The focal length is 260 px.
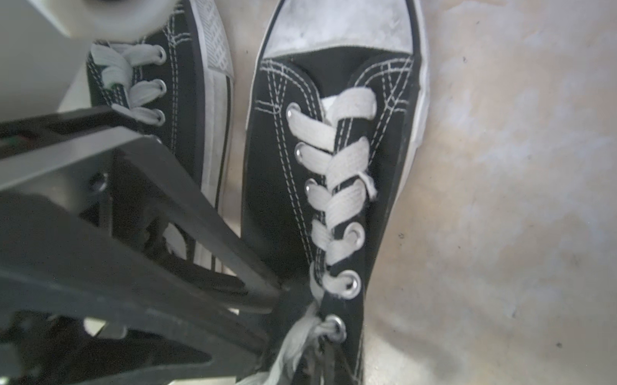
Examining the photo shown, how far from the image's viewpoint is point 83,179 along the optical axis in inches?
2.96

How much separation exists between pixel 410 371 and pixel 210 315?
0.11 metres

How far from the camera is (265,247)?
12.7cm

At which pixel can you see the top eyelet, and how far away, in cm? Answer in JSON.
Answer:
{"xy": [339, 325], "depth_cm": 8.9}

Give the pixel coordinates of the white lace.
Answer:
(346, 202)

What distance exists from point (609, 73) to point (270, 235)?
0.16 metres

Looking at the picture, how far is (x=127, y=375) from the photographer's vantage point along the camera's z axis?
0.08 metres

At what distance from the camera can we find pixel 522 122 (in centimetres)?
11.4

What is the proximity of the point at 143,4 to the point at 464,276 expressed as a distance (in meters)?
0.15

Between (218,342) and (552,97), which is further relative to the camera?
(552,97)

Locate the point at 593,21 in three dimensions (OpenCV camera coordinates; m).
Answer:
(0.124, -0.070, 0.106)

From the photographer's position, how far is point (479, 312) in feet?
0.38

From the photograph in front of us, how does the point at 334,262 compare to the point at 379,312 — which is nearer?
the point at 334,262

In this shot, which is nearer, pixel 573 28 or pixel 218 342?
pixel 218 342

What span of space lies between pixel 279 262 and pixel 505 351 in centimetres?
11.2

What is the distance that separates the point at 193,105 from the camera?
151mm

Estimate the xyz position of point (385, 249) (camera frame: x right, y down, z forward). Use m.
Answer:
(0.041, 0.028, 0.132)

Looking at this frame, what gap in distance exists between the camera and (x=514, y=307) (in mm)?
112

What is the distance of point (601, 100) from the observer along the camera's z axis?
4.10 inches
